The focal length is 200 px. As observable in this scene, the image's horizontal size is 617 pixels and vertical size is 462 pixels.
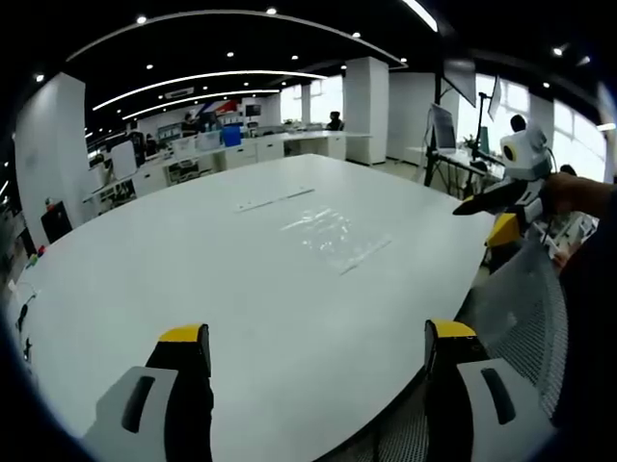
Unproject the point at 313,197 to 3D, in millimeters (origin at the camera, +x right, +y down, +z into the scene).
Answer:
(-1, -115, 672)

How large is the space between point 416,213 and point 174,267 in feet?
2.199

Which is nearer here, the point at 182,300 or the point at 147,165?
the point at 182,300

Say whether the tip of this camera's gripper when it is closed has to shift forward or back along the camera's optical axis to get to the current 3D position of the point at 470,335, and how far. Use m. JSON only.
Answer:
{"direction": "back", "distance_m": 0.055}

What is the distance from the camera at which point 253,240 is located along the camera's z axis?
45.6cm

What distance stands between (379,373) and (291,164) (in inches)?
43.26

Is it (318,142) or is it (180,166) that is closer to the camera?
(318,142)

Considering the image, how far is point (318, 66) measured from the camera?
162.33 inches

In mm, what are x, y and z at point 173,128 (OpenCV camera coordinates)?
(-4310, -3176, 4535)

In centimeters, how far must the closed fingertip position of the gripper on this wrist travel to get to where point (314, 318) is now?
17.4

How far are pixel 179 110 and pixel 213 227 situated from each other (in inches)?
262.77

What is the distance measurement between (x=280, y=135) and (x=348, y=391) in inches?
145.92

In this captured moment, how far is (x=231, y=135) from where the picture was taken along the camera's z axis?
85.71 inches

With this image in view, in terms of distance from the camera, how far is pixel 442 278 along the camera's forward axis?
334 millimetres

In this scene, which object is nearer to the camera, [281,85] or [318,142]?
[318,142]

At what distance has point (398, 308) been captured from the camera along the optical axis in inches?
11.29

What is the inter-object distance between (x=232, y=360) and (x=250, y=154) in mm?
2550

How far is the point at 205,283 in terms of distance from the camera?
33.4cm

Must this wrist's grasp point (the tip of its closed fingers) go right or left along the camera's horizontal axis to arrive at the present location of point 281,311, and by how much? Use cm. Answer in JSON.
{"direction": "left", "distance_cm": 4.6}

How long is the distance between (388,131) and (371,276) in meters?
5.122

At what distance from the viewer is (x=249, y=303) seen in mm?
301

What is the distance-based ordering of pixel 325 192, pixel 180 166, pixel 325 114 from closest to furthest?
pixel 325 192 → pixel 180 166 → pixel 325 114

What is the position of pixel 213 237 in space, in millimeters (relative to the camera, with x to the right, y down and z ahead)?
(-251, 12, 467)

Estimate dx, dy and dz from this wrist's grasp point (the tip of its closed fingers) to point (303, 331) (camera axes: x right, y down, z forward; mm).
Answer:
(-13, 87, 136)

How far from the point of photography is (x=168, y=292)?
0.304m

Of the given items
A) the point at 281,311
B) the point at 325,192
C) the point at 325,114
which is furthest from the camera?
the point at 325,114

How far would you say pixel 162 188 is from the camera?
1767 millimetres
